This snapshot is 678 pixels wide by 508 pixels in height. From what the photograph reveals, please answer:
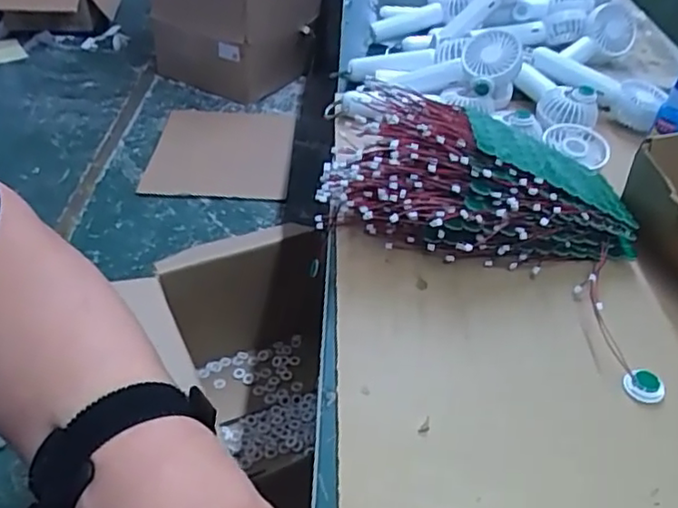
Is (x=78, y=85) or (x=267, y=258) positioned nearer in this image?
(x=267, y=258)

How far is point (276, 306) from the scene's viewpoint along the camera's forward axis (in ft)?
4.175

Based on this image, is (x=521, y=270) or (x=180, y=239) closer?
(x=521, y=270)

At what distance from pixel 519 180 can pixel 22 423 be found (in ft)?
1.064

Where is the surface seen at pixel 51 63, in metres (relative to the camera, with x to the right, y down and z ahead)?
(-1.067, -0.706, 2.372)

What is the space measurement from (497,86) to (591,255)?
20.9 cm

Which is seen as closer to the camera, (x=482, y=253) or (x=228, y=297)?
(x=482, y=253)

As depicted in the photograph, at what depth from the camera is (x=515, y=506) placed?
1.024 ft

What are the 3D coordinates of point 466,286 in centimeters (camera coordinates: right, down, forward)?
(9.0, 2.3, 43.8)

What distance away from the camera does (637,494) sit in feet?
1.047

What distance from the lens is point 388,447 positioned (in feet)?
1.095

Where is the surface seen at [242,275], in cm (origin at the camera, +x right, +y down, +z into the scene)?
(-19.0, 4.2, 124.9)

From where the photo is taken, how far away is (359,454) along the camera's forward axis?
33.0cm

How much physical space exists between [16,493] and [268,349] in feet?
1.635

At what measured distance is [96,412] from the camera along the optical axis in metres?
0.272

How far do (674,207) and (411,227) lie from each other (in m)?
0.182

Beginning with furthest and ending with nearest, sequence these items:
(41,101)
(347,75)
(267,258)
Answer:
1. (41,101)
2. (267,258)
3. (347,75)

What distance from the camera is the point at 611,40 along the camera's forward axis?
2.255 ft

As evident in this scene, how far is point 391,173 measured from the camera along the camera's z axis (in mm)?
429

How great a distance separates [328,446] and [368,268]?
14.8cm

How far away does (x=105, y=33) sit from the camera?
2550 mm

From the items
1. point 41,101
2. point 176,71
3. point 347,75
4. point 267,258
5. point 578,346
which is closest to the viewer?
point 578,346

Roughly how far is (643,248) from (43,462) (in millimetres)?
411
